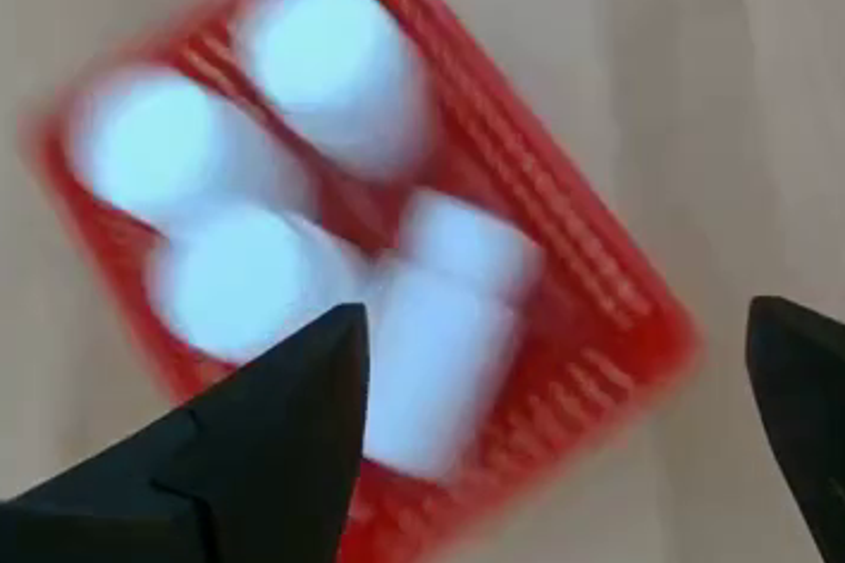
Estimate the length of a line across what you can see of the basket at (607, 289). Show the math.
Physical size: about 11.5 cm
Edge pixels: (167, 384), (536, 116)
Size in the image = sqrt((536 - 167)^2 + (384 - 116)^2) = 456 px
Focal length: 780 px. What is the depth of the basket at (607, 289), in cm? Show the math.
Distance from the camera = focal length * physical size / size in the image = 780 * 11.5 / 456 = 19.7 cm
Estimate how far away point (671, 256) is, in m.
0.238
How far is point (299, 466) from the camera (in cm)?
7.7
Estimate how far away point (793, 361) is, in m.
0.091
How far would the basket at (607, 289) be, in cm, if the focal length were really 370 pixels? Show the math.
Distance from the camera = focal length * physical size / size in the image = 370 * 11.5 / 456 = 9.3 cm
